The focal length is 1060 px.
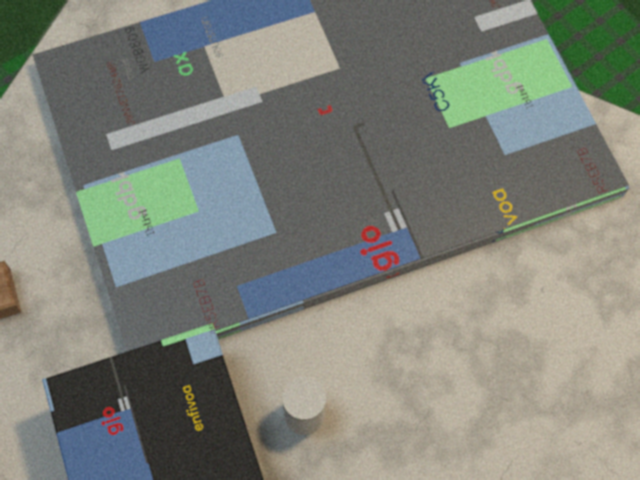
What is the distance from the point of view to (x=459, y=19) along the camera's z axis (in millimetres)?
517

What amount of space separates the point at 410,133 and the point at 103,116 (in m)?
0.143

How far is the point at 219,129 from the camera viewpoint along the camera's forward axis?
0.492 meters

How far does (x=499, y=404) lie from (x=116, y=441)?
0.162 m

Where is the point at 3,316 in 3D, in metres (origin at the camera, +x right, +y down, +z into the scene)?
(-0.138, 0.033, 0.464)

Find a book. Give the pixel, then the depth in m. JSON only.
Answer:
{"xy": [312, 150], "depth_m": 0.489}

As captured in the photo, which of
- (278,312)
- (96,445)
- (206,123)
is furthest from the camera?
(206,123)

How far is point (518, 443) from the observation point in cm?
44.9

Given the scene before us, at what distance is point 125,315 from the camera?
1.501ft

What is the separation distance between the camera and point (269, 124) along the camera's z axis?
0.494 m

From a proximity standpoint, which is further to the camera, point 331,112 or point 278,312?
point 331,112

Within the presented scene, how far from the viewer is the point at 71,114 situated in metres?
0.494

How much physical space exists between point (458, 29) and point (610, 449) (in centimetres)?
20.9

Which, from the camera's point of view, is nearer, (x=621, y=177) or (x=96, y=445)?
(x=96, y=445)

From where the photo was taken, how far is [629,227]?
48.8 centimetres

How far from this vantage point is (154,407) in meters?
0.413

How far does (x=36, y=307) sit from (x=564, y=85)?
0.265 meters

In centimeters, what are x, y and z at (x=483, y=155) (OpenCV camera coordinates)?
(7.5, -3.9, 48.9)
